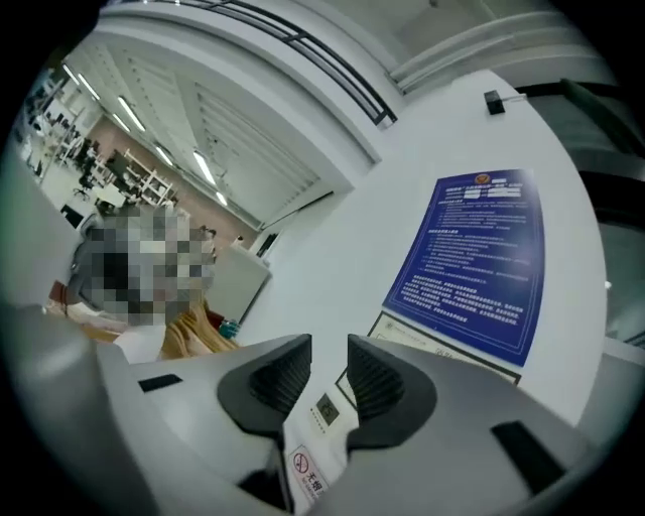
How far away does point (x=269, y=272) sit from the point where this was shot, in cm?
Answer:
127.1 centimeters or so.
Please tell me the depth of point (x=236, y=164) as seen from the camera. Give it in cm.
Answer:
Somewhere near 211.8 centimeters.
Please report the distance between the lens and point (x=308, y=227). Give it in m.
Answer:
Roughly 1.261 meters.
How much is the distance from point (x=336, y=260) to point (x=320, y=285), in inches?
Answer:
About 4.8 inches, straight-line.
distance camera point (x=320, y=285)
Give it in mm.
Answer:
Somewhere near 606 millimeters.
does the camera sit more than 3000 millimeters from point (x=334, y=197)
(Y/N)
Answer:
N.
